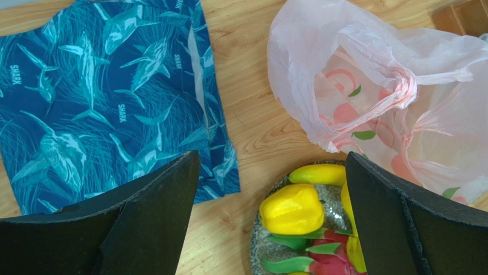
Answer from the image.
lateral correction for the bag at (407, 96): right
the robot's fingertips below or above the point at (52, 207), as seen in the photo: above
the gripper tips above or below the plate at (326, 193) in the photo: above
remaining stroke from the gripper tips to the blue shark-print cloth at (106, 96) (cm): 18.6
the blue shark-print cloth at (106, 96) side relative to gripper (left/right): left
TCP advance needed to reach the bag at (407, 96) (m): 0.129
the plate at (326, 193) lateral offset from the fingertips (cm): 8.7 to the right
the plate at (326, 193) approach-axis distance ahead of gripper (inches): 4.9
